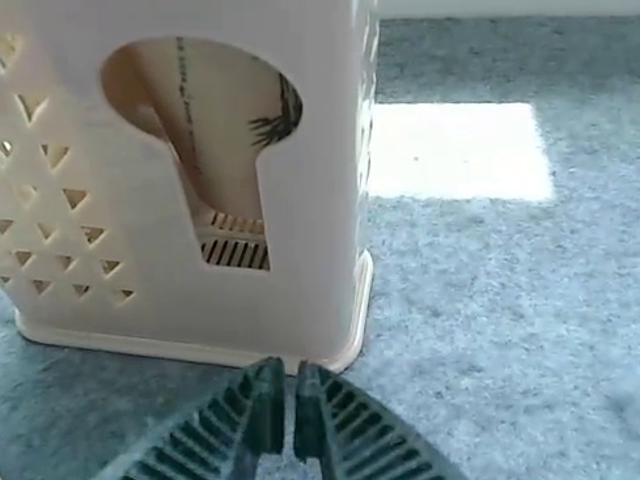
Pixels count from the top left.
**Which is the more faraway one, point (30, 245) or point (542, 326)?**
Point (542, 326).

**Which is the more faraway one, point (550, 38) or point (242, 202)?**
Point (550, 38).

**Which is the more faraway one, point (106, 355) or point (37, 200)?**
Point (106, 355).

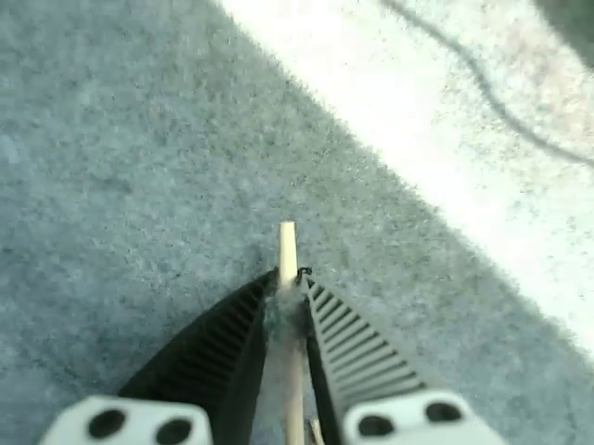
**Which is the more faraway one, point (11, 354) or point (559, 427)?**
Point (559, 427).

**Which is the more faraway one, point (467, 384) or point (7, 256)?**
Point (467, 384).

